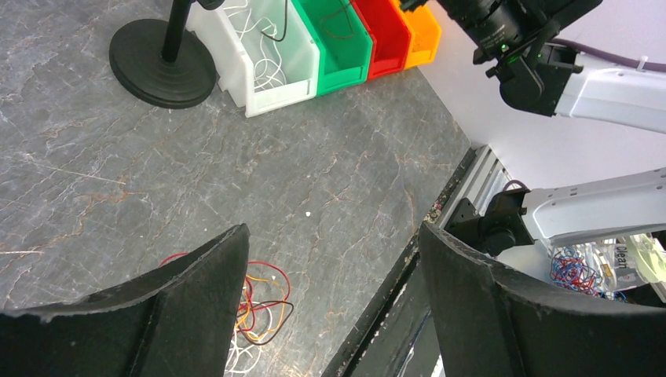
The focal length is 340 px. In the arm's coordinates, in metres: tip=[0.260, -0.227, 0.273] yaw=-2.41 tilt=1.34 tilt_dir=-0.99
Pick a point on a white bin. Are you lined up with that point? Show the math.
White bin: at (278, 89)
Spot straight below the gripper: (201, 295)
Error right in the picture: about 0.047 m
Error up in the picture: about 0.255 m
Picture right, in the arm's axes = (cos(yaw), sin(yaw)) = (cos(-2.41), sin(-2.41)) = (-0.744, -0.668)
Picture up, in the arm's axes = (-sin(yaw), cos(yaw)) = (0.668, -0.744)
Move = error right * picture right + error up * picture up = 0.047 * (-0.744, -0.668) + 0.255 * (0.668, -0.744) = (0.135, -0.221) m
New position = tip + move = (0.260, -0.227) + (0.135, -0.221) = (0.395, -0.448) m
Length of the move = sqrt(0.135^2 + (-0.221)^2) = 0.259 m
Lined up (within 0.02 m)? 0.259 >= 0.02, so no
